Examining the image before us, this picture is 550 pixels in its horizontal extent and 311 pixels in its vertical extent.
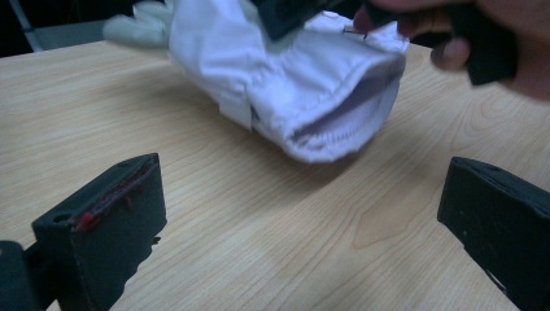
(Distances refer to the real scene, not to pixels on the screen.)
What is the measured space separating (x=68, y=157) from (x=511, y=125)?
36.3 cm

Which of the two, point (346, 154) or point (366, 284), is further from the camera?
point (346, 154)

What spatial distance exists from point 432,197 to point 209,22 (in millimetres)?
193

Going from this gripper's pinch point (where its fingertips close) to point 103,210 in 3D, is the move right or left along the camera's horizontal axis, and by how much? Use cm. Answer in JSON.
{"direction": "left", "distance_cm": 4.7}

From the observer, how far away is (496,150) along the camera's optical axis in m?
0.215

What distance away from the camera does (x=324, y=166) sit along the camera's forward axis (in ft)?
0.657

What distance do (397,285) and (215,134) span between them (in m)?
0.165

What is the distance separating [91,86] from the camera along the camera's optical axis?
0.301 metres

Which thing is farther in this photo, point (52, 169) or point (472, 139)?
point (472, 139)

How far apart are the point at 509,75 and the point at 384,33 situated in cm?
24.2

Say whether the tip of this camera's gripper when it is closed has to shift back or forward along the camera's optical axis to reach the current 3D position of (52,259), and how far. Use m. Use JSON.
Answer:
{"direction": "back", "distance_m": 0.058}

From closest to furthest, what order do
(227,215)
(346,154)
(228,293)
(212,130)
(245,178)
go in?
(228,293) → (227,215) → (245,178) → (346,154) → (212,130)

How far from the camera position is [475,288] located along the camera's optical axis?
0.427 ft

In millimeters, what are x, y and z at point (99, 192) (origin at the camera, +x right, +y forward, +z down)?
(-41, 65, 8)

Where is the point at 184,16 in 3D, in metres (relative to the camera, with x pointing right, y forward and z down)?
(-0.069, 0.214, -0.107)

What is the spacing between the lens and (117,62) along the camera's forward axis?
0.355 meters

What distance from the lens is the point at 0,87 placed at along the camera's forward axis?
294 millimetres

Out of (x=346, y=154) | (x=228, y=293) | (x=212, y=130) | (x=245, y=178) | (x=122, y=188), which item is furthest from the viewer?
(x=212, y=130)

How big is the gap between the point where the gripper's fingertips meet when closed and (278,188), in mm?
70

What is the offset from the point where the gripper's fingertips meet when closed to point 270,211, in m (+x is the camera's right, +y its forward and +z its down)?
(-0.012, 0.053, 0.026)

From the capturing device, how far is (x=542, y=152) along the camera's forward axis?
214mm

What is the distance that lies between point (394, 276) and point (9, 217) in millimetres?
212

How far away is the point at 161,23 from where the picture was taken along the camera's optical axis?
237 mm

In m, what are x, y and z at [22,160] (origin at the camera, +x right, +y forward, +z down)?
(-0.181, 0.200, 0.003)

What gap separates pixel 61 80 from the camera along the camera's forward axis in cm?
31.0

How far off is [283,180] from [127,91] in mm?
207

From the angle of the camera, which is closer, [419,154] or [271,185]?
[271,185]
